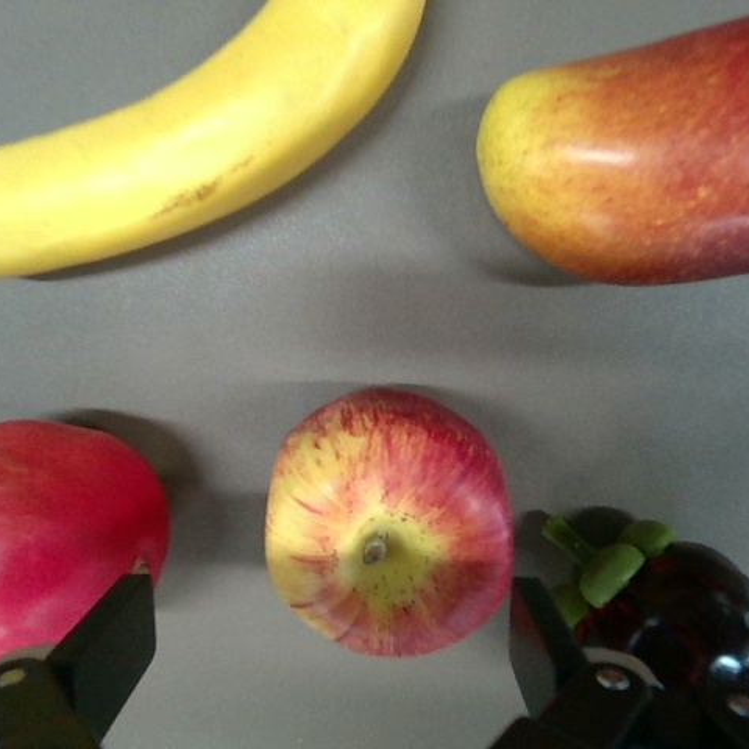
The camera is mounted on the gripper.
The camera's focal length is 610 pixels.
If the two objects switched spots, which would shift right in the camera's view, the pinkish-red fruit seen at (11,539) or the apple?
The pinkish-red fruit
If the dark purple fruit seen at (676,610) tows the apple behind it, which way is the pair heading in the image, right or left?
Right
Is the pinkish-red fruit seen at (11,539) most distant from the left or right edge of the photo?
Right
